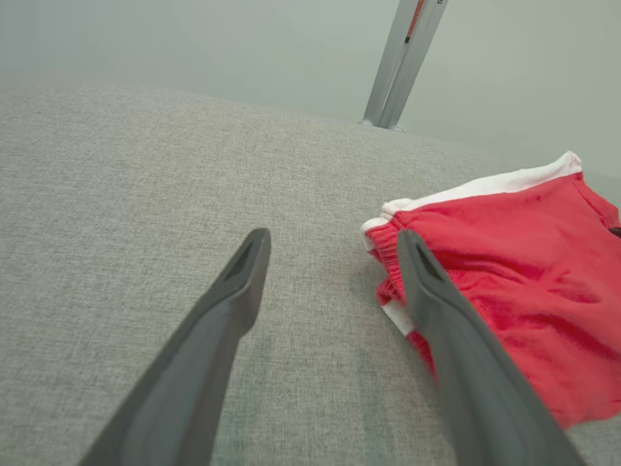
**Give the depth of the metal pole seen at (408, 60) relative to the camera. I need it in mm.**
558 mm

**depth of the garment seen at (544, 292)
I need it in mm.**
149 mm

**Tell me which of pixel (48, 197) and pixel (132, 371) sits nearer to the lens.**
pixel (132, 371)

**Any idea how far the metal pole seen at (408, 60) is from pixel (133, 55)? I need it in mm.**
506 mm

